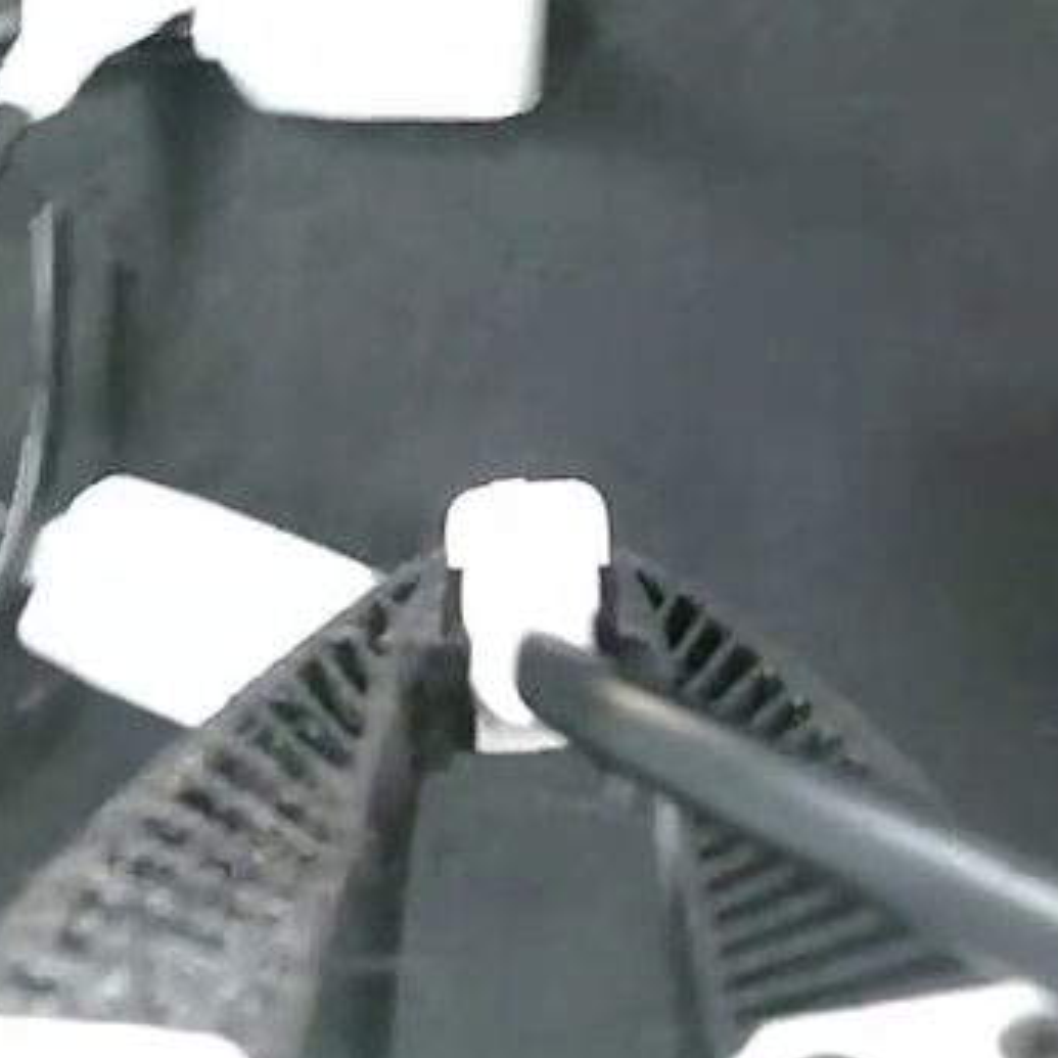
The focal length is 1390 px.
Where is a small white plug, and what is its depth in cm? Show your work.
Position in the image: (529, 535)
Opposite edges: (461, 616), (599, 616)
Size in pixels = 599 − 461 = 138 px
Real size ≈ 1.3 cm
Distance = focal length × real size ÷ size in pixels = 1390 × 1.3 ÷ 138 = 13.1 cm
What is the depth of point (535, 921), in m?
0.204
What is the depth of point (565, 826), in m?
0.207
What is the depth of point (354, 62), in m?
0.232
